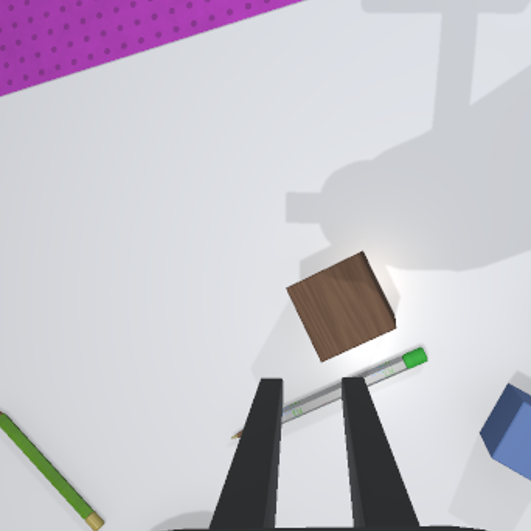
Tell me the sideways offset of the pencil seen at 48,469 relative to the end effector.
(1) 19.7 cm to the right (2) 19.7 cm to the left
(2) 19.7 cm to the left
How far past the fingertips, in the pointing direction, is the pencil seen at 334,390?
(1) 15.4 cm (2) 10.1 cm (3) 6.6 cm
(1) 15.4 cm
The pencil seen at 334,390 — how much sideways and how much up or down to line up?
(1) 1.7 cm to the right, 10.3 cm up (2) 1.7 cm to the right, 10.3 cm down
(2) 1.7 cm to the right, 10.3 cm down
Sideways move to line up with the cube seen at 342,306, please. Use centimeters.
1.9 cm to the right.
Q: in the gripper's own frame, how should the end effector translate to align with point 329,115?
(1) 1.4 cm to the right, 7.6 cm down (2) 1.4 cm to the right, 7.6 cm up
(2) 1.4 cm to the right, 7.6 cm up
Determine the left-right offset of point 256,69 from the fingertips.
(1) 3.8 cm to the left (2) 3.8 cm to the right
(1) 3.8 cm to the left
How far forward is the cube seen at 342,306, measured from the fingertips along where the gripper points?
(1) 9.0 cm (2) 13.2 cm
(2) 13.2 cm
